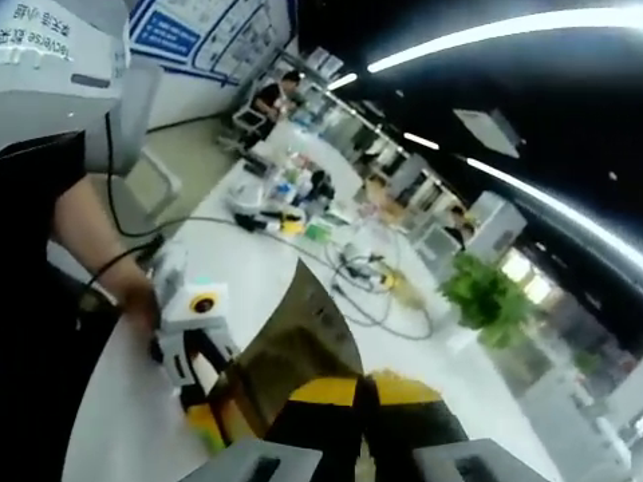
Looking through the camera, the spot at [440, 374] is about 67.0 cm away.
Relative to the camera, the spot at [257, 255] sits at a depth of 63.9 cm.
In terms of distance to the camera, between the spot at [227, 405] and the spot at [480, 327] the larger belongs to the spot at [480, 327].
Taking depth into account, the spot at [164, 304] and the spot at [480, 327] are 83.8 cm apart.
The spot at [164, 304] sits 24.1 cm from the camera.
Weighing the spot at [571, 343] against the spot at [494, 388] for camera distance, the nearer is the spot at [494, 388].
The actual distance between the spot at [494, 388] and the spot at [440, 374] is close to 34.5 cm.
